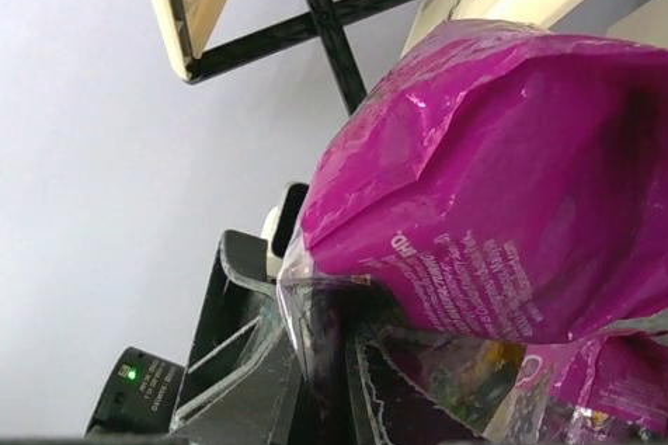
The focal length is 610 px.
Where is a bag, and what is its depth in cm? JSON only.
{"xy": [528, 177], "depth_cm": 10.1}
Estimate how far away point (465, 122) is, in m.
0.100
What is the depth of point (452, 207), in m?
0.099
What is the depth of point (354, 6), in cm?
63.5
